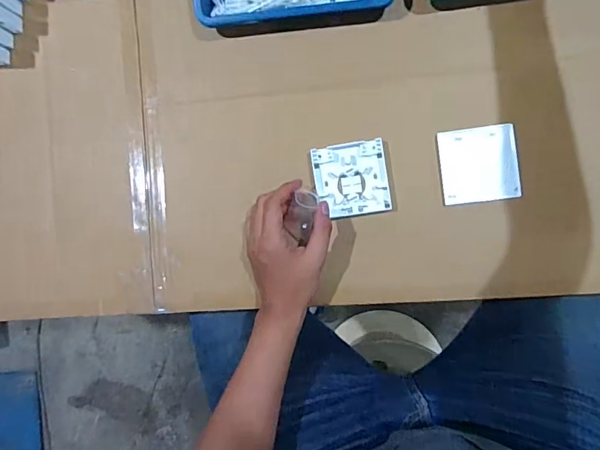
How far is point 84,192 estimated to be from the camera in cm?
60.5

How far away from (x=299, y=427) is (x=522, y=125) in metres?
0.436

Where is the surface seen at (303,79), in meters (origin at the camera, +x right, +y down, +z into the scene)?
(0.005, -0.186, 0.572)

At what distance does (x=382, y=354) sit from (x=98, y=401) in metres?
0.955

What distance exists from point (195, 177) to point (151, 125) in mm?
86

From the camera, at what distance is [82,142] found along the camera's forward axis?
1.977 ft

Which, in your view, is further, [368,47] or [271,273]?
[368,47]

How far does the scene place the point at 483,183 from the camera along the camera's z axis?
520 millimetres

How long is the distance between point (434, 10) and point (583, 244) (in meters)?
0.324

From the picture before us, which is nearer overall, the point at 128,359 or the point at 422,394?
the point at 422,394

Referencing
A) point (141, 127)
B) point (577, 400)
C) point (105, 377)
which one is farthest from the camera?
point (105, 377)

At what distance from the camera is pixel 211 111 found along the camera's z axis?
574mm

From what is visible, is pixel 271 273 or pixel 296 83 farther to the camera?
pixel 296 83

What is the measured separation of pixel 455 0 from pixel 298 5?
185 mm

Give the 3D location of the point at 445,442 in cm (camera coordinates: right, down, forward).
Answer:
(14.0, 21.0, 42.9)

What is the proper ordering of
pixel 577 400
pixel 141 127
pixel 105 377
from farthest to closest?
pixel 105 377 → pixel 141 127 → pixel 577 400

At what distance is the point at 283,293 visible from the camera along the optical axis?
1.635 feet

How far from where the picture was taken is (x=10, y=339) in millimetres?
1439

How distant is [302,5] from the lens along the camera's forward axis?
53.9 centimetres

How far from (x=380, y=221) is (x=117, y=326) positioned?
1.058 meters

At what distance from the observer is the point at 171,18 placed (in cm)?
57.8

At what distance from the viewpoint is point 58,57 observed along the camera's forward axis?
2.001 ft

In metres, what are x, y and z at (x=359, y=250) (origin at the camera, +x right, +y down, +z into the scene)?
(0.084, 0.036, 0.626)
